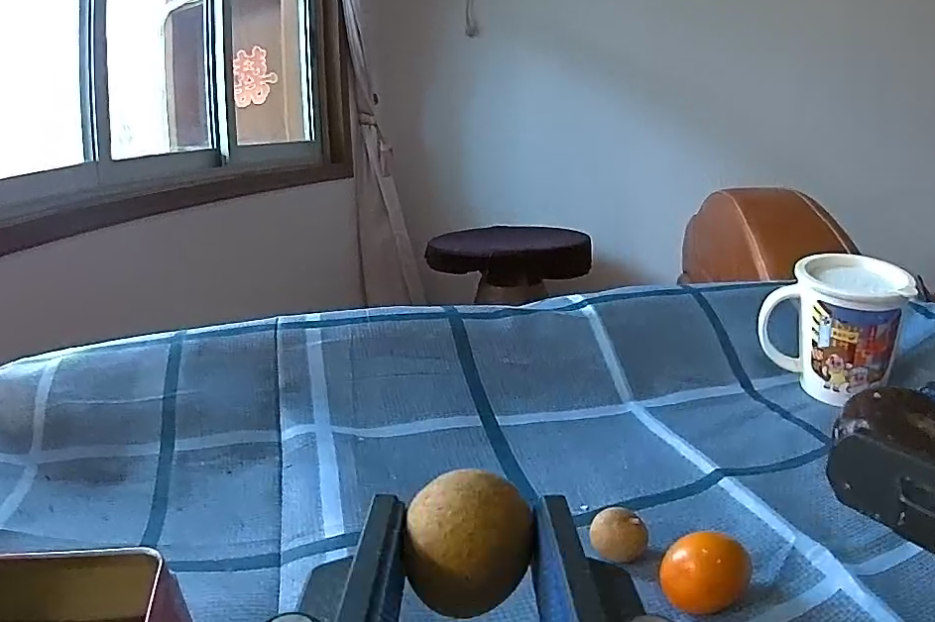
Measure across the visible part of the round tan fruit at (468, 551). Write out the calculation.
Real size ≈ 2.9 cm
Edge pixels: (468, 468), (468, 618)
Size in the image = 618 − 468 = 150 px
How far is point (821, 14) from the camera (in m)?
1.891
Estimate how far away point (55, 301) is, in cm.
110.9
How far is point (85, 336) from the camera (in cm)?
120.6
